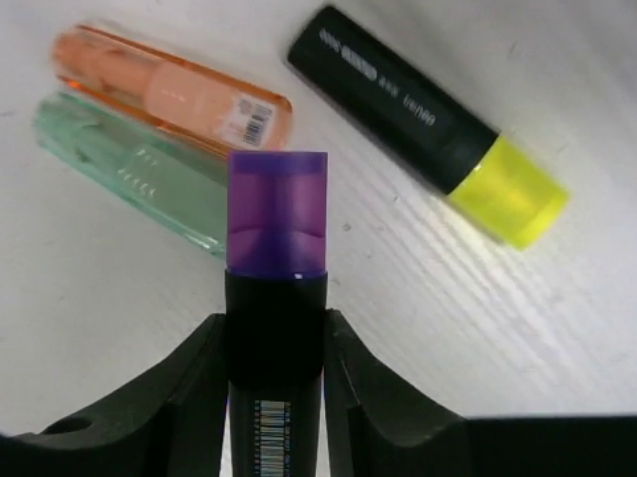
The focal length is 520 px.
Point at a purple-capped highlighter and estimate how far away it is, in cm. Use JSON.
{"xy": [276, 279], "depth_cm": 13.0}
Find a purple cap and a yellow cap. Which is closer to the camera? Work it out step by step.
Purple cap: pixel (276, 186), depth ≈ 12.8 cm
Yellow cap: pixel (509, 196), depth ≈ 17.1 cm
Depths: 12.8 < 17.1
Closer to the camera: purple cap
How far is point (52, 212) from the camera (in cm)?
19.1
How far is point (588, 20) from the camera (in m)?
0.18
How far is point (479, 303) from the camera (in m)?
0.19
